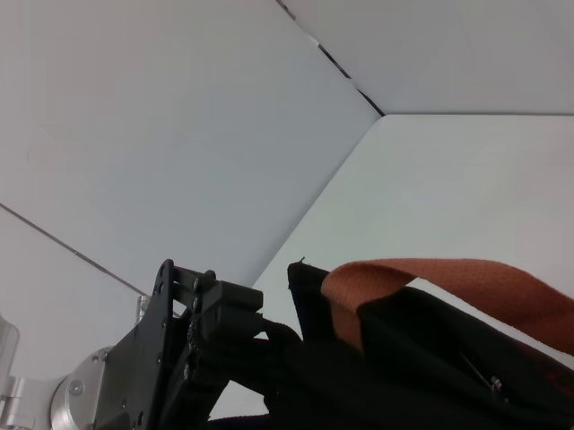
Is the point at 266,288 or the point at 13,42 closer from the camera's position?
the point at 13,42

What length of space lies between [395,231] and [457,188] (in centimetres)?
7.8

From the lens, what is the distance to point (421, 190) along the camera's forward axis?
23.35 inches

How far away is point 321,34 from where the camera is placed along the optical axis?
70.1 cm

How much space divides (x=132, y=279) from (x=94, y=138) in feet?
0.588

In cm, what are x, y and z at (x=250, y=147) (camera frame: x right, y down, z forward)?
(-5.7, -9.2, 72.3)

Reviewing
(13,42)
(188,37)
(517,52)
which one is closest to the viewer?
(517,52)

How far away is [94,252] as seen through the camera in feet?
2.146

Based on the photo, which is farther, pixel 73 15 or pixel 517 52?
pixel 73 15

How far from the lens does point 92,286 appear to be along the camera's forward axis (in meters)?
0.660

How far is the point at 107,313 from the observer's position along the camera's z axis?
0.674 meters

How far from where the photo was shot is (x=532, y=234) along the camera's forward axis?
1.466 ft

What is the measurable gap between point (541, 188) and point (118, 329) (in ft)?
1.667

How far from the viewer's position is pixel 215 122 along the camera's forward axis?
69.5cm

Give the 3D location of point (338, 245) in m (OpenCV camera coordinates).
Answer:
(0.054, 0.034, 0.648)

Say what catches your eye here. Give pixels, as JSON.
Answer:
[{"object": "bag", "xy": [421, 359]}]

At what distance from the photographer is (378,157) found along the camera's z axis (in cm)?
70.8

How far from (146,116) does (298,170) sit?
8.60 inches
